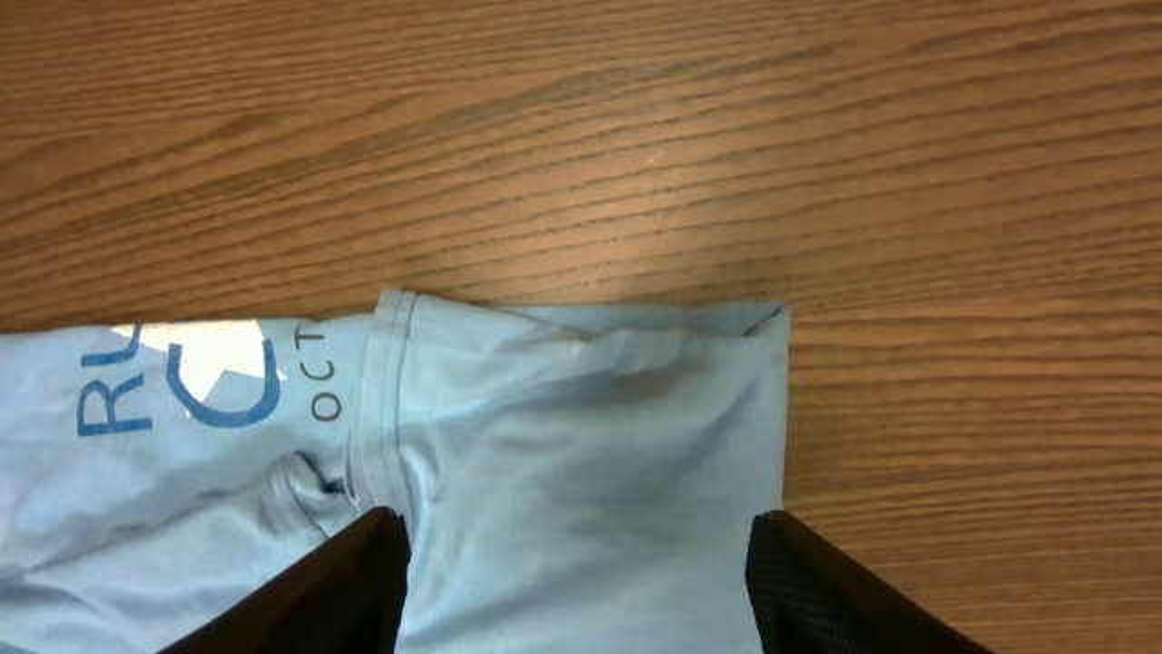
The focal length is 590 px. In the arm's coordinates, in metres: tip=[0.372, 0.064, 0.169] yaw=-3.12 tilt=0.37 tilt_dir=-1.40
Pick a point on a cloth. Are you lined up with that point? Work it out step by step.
Cloth: pixel (558, 433)
Going straight down, the gripper lands at: (598, 376)
Error right in the picture ~ -0.019 m
Error up in the picture ~ -0.027 m
Picture right, in the arm's axes = (cos(yaw), sin(yaw)) = (cos(-3.12), sin(-3.12)) = (-1.000, -0.022)
Picture up, in the arm's axes = (-sin(yaw), cos(yaw)) = (0.022, -1.000)
Move = error right * picture right + error up * picture up = -0.019 * (-1.000, -0.022) + (-0.027) * (0.022, -1.000) = (0.018, 0.027) m
New position = tip + move = (0.372, 0.064) + (0.018, 0.027) = (0.390, 0.091) m
Distance to move = sqrt(0.018**2 + 0.027**2) = 0.032 m
Lined up (within 0.02 m)? 0.032 >= 0.02, so no
